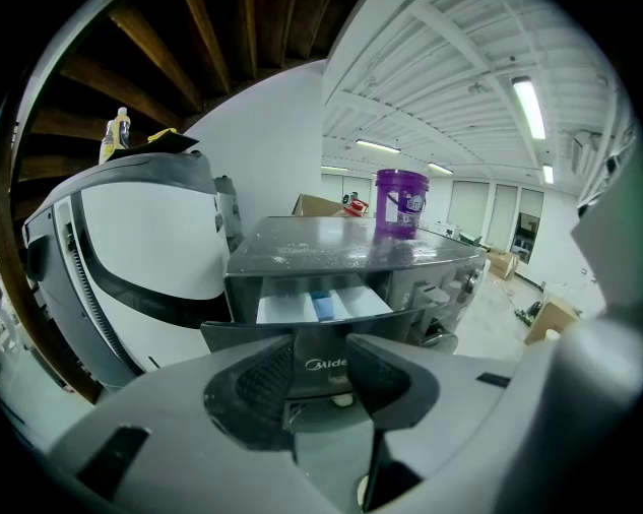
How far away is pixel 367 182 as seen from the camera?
541.8 cm

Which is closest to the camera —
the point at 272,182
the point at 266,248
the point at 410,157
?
the point at 266,248

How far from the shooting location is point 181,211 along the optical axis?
0.266 m

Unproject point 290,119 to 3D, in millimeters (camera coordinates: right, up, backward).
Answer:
(-304, 1362, -1195)

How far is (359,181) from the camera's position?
5.364m

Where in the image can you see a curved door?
(126, 261)

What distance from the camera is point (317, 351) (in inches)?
4.17

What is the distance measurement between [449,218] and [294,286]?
658.4 cm

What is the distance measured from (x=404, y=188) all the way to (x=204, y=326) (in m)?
0.508

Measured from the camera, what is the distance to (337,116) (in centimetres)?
241.5

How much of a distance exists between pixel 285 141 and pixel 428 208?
5.754 m

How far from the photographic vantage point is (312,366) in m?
0.109

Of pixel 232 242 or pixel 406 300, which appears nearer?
pixel 406 300

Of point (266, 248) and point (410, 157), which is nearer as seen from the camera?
point (266, 248)

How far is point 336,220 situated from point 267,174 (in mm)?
1130

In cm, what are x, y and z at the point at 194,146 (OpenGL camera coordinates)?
(-119.2, 105.0, -100.2)

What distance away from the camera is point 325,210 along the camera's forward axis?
1182 mm

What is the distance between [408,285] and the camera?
0.694 feet
